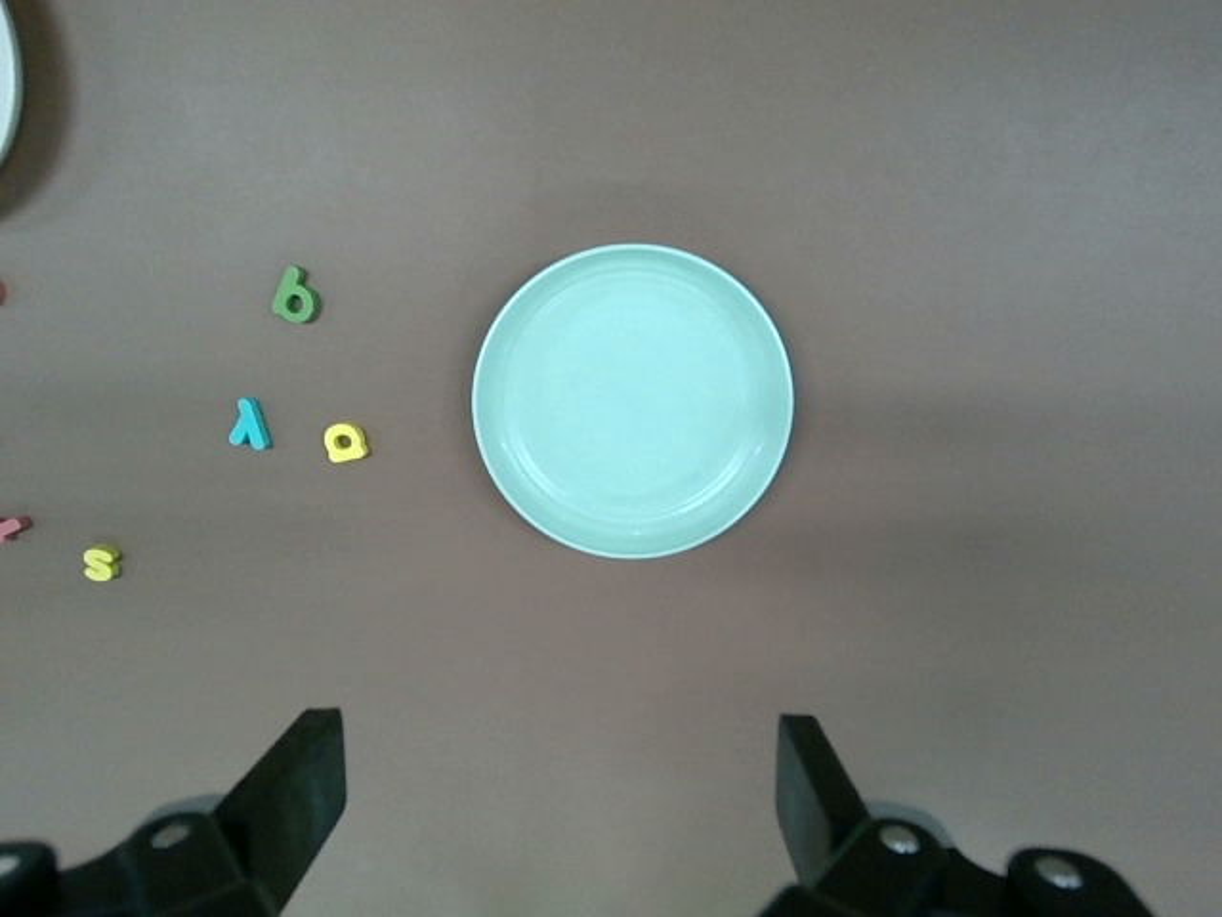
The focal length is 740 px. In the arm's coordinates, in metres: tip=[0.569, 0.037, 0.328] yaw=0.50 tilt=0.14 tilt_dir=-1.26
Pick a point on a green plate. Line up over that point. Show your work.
Green plate: pixel (632, 402)
Where the gripper would land: (606, 428)
Gap right in the image: about 0.017 m
Gap up in the image: about 0.018 m
Image right, in the arm's axes = (cos(yaw), sin(yaw)) = (cos(0.50), sin(0.50)) = (0.878, 0.479)
Image up, in the arm's axes = (-sin(yaw), cos(yaw)) = (-0.479, 0.878)
Move = gap right * image right + gap up * image up = 0.017 * (0.878, 0.479) + 0.018 * (-0.479, 0.878) = (0.006, 0.024) m
Goal = tip + move = (0.569, 0.037) + (0.006, 0.024) = (0.575, 0.061) m
Distance to move = sqrt(0.006^2 + 0.024^2) = 0.025 m
Lined up before the move (within 0.02 m)? 0.025 >= 0.02, so no
